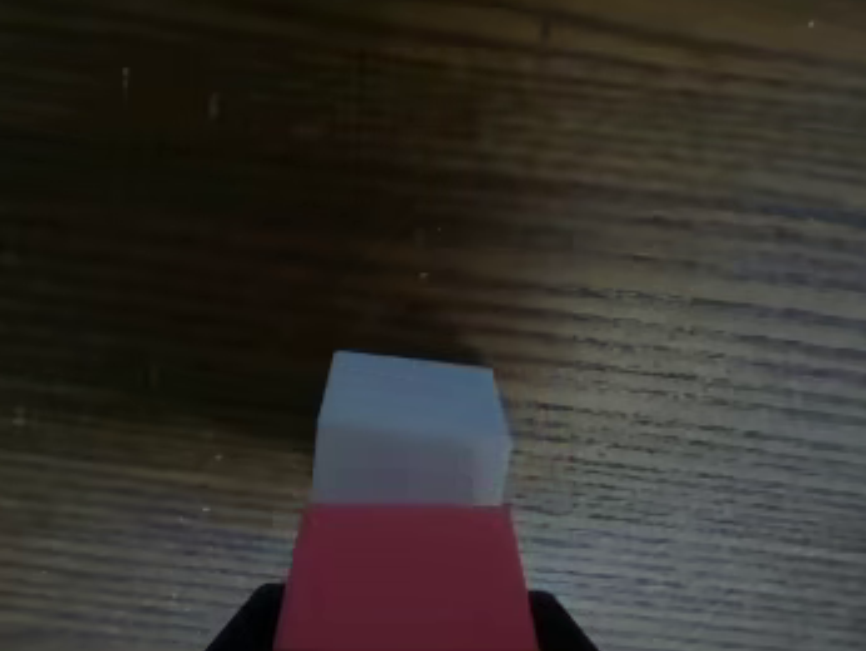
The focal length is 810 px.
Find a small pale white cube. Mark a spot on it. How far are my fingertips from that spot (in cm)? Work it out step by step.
Where the fingertips would meet: pixel (397, 640), depth ≈ 9.6 cm
Small pale white cube: pixel (416, 441), depth ≈ 11.0 cm
Forward = object depth − fingertip depth = 11.0 − 9.6 = 1.4 cm
Right of the fingertips ≈ 0.3 cm
Down from the fingertips ≈ -2.2 cm
Distance = √(forward² + right² + down²) = √(1.4² + 0.3² + (-2.2)²) = 2.6 cm
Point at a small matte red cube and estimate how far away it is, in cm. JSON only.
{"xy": [404, 642], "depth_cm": 8.1}
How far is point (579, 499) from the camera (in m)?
0.139
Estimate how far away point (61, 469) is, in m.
0.138
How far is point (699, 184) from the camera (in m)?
0.122
